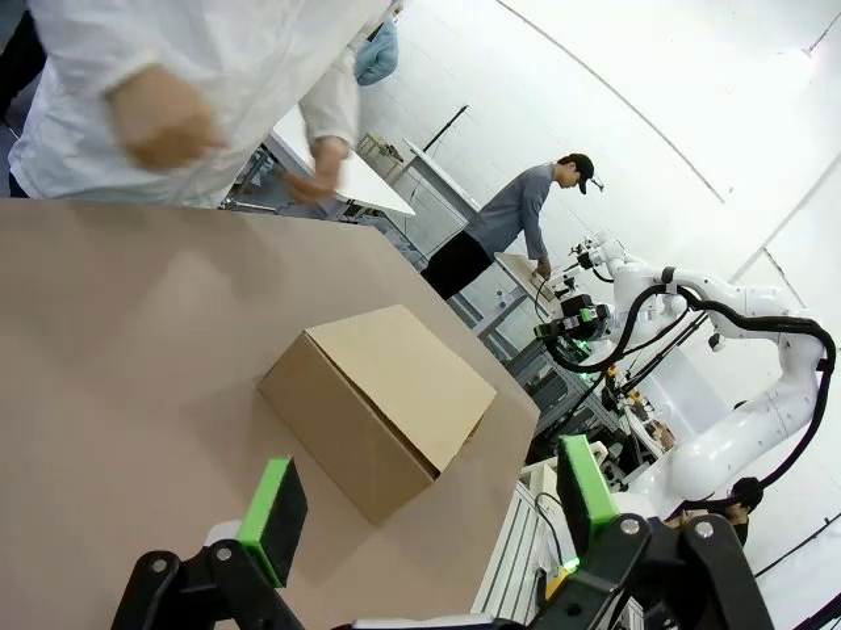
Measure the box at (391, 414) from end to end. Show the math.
Real size ≈ 17.6 cm
Endpoints: (306, 329), (444, 467)
Size in the image = √((444 - 306)² + (467 - 329)²) = 195 px
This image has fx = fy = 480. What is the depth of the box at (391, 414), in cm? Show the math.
Depth = focal length × real size / size in the image = 480 × 17.6 / 195 = 43.3 cm
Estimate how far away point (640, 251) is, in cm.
389.8
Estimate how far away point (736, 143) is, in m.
3.407
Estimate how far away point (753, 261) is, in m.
3.480
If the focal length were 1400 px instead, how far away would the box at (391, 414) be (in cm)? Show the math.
Depth = focal length × real size / size in the image = 1400 × 17.6 / 195 = 126.4 cm
